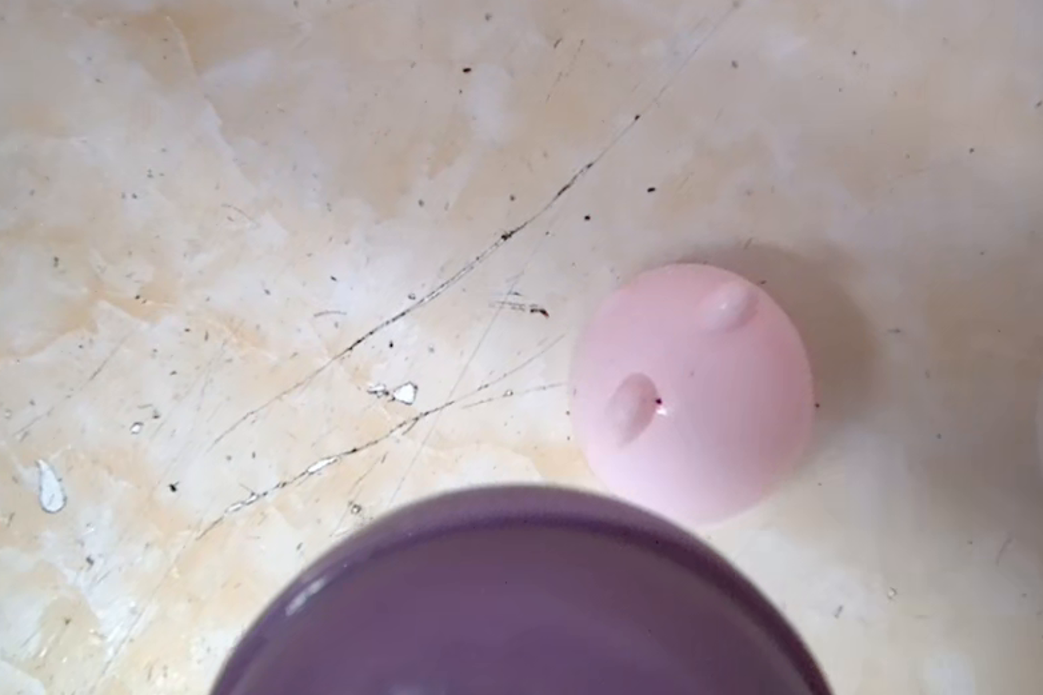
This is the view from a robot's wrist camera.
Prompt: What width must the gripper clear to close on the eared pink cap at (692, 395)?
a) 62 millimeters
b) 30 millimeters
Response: a

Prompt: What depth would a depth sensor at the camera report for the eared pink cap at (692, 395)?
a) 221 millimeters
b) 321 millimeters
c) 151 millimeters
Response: a

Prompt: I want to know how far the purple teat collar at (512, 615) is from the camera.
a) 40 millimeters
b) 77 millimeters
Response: b

